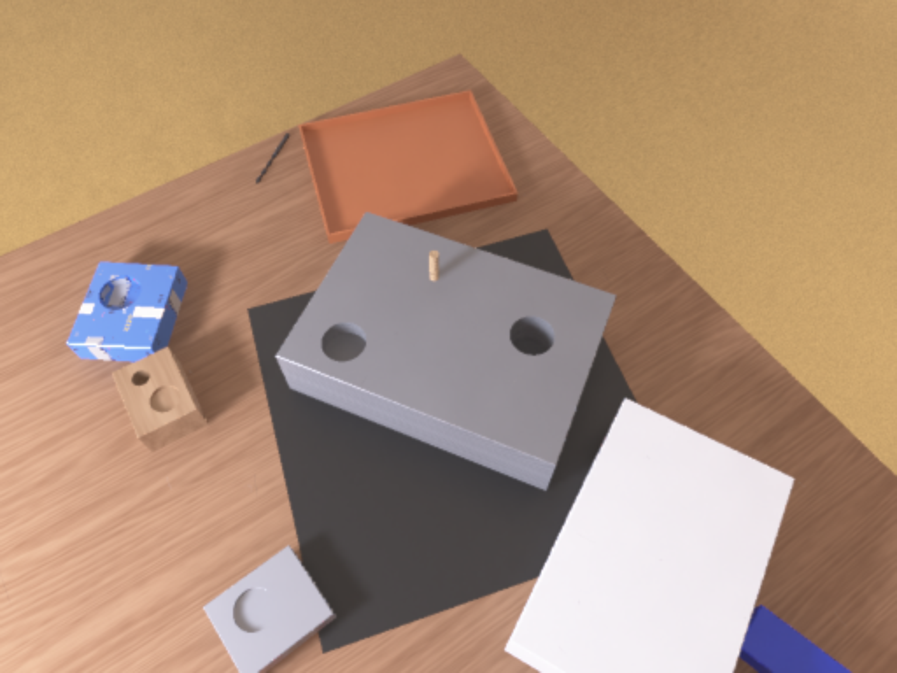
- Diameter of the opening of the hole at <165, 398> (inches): 0.9 inches
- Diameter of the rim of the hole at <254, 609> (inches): 1.1 inches
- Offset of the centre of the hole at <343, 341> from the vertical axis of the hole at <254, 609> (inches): 7.3 inches
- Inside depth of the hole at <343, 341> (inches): 0.6 inches
